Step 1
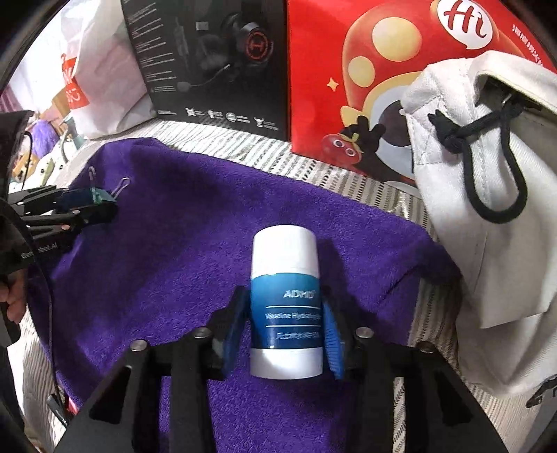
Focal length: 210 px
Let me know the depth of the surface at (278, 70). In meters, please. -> 0.132 m.
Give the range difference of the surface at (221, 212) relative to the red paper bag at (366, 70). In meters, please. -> 0.060 m.
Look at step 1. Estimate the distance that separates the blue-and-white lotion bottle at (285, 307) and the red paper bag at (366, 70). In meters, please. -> 0.135 m.
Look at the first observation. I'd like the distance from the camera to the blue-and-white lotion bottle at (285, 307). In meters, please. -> 0.088 m.
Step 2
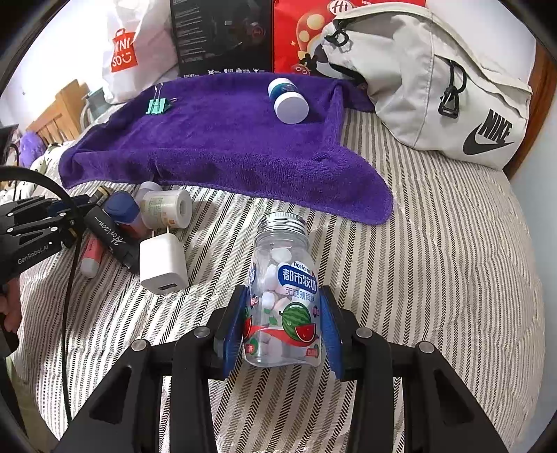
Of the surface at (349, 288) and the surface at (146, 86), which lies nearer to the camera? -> The surface at (349, 288).
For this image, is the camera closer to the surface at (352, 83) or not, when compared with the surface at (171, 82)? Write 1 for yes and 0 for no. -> 1
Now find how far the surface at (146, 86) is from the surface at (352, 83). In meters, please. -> 0.414 m.
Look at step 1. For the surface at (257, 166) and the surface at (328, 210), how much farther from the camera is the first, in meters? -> 0.066 m.
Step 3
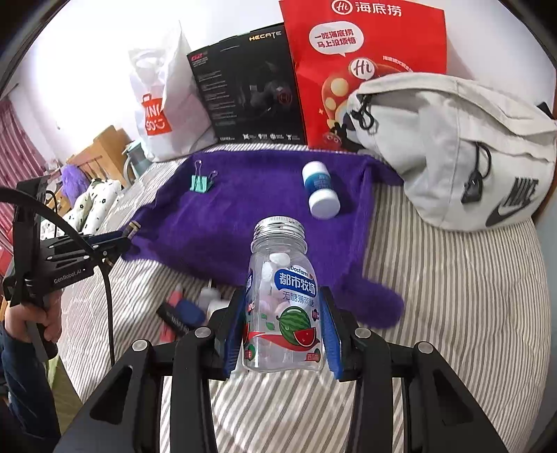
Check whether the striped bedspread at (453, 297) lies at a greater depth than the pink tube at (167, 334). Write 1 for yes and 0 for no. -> 0
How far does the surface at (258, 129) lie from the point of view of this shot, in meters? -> 0.387 m.
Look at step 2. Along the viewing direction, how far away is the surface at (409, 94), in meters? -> 0.157 m.
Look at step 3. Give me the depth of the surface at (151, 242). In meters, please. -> 0.252 m.
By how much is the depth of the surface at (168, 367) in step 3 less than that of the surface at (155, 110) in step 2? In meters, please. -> 0.184 m.
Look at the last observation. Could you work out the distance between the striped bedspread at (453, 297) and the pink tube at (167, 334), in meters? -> 0.315 m.
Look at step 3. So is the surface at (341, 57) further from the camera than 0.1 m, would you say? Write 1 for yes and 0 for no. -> 1
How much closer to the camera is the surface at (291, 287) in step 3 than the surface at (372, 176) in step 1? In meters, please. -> 0.060 m.
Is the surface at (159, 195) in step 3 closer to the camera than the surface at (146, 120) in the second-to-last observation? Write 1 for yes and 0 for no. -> 0
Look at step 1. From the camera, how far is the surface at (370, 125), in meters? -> 0.121 m.
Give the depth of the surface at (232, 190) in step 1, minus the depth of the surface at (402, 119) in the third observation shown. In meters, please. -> -0.045 m.
